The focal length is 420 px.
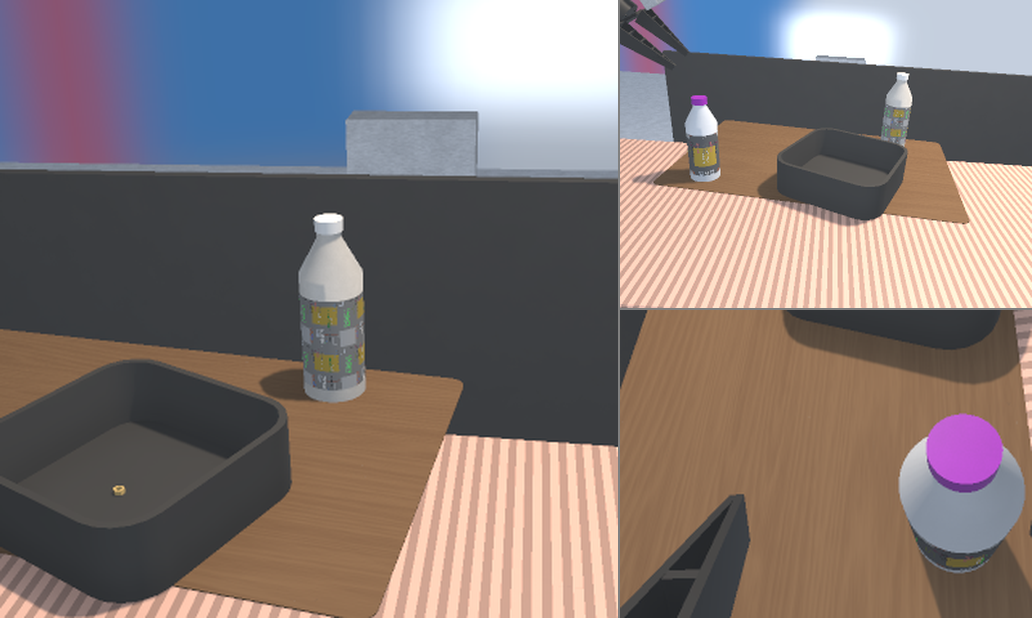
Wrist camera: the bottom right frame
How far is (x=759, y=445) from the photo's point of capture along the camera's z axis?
1.305ft

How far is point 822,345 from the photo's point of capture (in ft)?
1.368

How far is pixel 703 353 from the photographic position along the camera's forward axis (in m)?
0.452

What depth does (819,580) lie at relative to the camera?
34.6cm

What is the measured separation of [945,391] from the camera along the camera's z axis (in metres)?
0.368

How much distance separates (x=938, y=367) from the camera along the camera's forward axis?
37.7 cm

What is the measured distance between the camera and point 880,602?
330 millimetres
